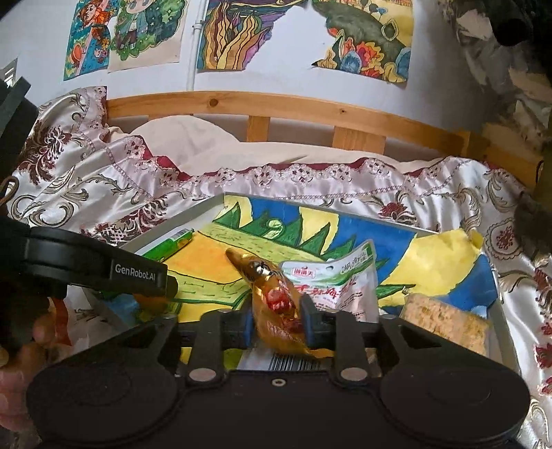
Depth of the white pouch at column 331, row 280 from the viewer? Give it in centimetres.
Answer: 21.7 cm
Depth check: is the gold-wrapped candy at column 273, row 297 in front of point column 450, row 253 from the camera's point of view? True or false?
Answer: true
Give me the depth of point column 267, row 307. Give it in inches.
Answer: 5.1 in
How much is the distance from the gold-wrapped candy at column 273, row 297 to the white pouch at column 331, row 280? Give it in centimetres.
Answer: 9.9 cm
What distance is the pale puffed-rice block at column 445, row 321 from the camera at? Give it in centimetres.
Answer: 14.6 cm
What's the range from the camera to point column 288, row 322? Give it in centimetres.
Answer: 12.4 cm
